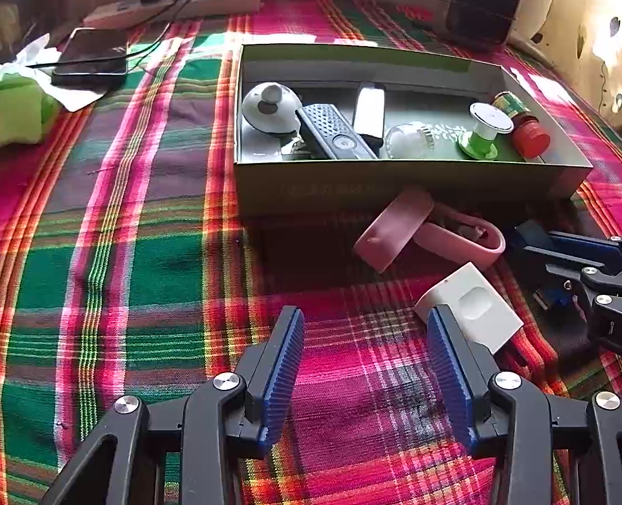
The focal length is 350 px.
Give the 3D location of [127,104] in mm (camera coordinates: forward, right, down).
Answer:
(234, -153, -114)

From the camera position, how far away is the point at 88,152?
199mm

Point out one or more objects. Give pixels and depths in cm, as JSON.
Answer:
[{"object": "white charger", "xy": [477, 308], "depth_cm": 13.3}]

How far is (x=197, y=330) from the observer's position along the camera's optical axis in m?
0.14

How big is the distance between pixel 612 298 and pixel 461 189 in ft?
0.35

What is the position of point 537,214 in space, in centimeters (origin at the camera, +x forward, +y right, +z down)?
(19.7, 15.2, -2.4)

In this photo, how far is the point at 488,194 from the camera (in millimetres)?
189

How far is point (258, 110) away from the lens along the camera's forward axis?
20.2cm

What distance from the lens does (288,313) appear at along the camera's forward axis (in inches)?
4.57

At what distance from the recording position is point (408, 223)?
15.5 centimetres

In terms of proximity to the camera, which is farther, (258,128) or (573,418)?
(258,128)

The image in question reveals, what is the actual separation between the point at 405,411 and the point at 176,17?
1.610 feet

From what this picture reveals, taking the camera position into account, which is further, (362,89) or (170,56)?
(170,56)

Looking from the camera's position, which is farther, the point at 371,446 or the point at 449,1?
the point at 449,1

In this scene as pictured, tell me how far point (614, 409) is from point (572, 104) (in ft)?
1.50

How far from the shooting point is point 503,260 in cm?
17.4

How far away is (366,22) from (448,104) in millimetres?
234

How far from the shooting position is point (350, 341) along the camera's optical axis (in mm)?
144
